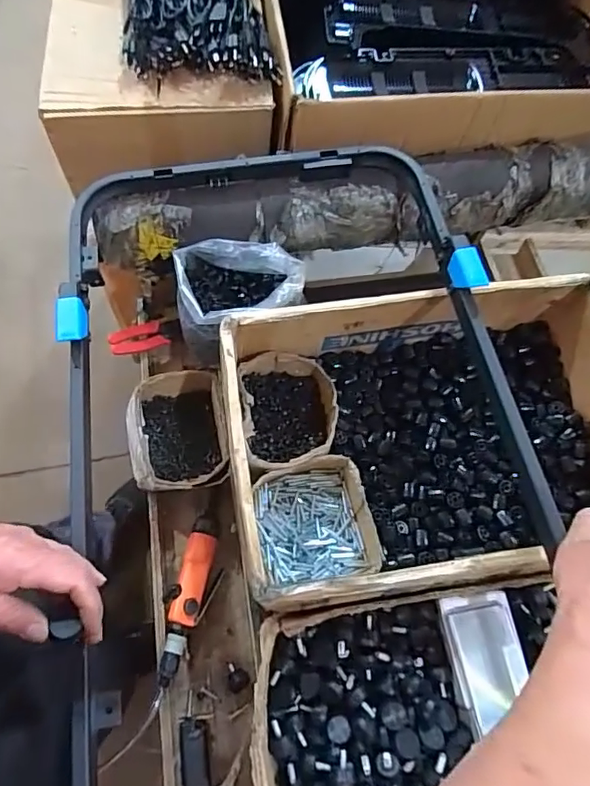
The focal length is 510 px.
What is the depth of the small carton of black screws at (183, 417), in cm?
76.8
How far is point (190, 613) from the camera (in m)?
0.680
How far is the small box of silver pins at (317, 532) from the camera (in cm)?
68.2
